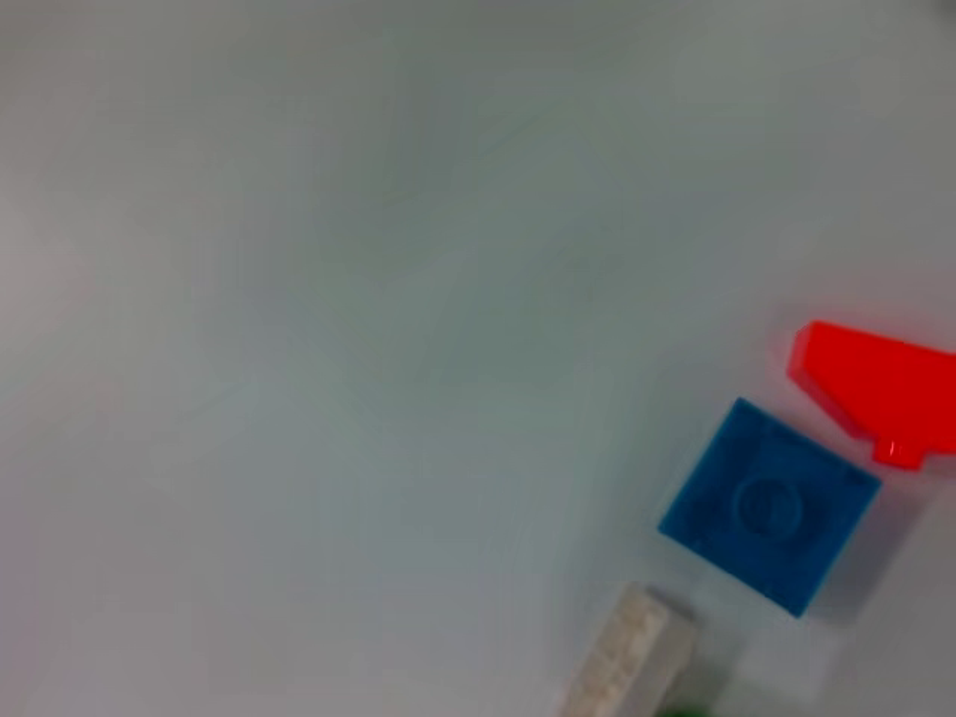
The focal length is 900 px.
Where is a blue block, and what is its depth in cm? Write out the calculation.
Position in the image: (771, 504)
Edge pixels: (729, 573), (810, 441)
Size in the image = √((810 − 729)² + (573 − 441)²) = 155 px
Real size ≈ 3.2 cm
Depth = focal length × real size ÷ size in the image = 900 × 3.2 ÷ 155 = 18.6 cm
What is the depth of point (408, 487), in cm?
20.2
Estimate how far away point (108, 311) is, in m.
0.216
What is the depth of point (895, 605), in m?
0.187
